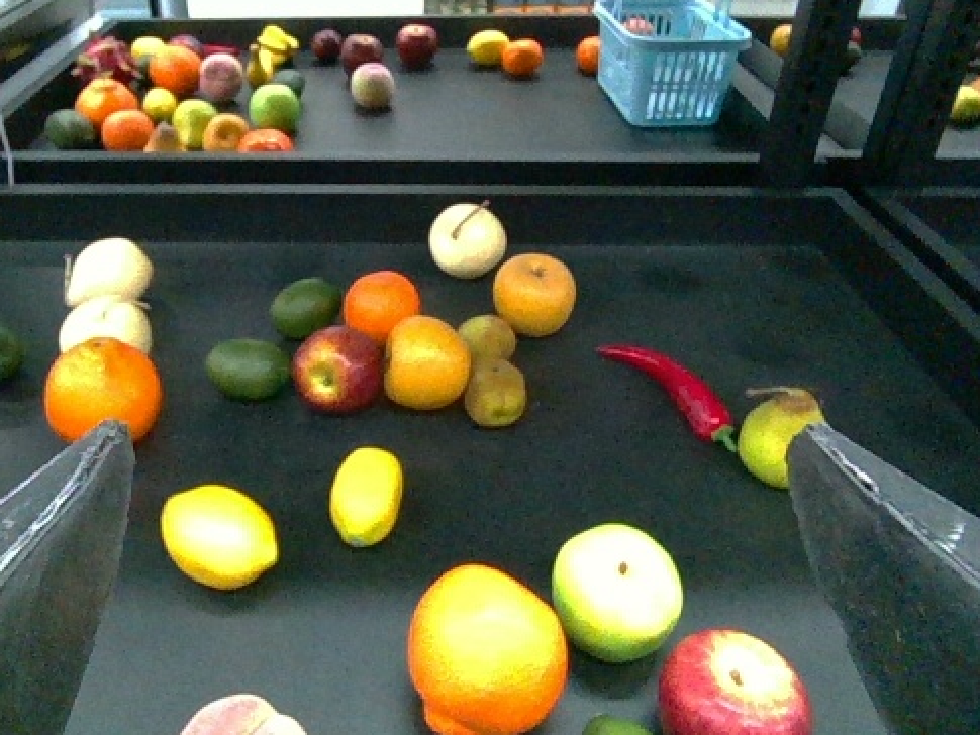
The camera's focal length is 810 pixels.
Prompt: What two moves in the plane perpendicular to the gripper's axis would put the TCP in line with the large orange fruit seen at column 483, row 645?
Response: 1.8 in right, then 13.6 in down

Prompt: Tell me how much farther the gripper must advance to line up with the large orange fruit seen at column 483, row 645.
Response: 8.4 in

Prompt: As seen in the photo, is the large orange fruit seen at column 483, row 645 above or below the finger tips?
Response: below

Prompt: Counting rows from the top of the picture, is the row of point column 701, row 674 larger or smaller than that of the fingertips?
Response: larger

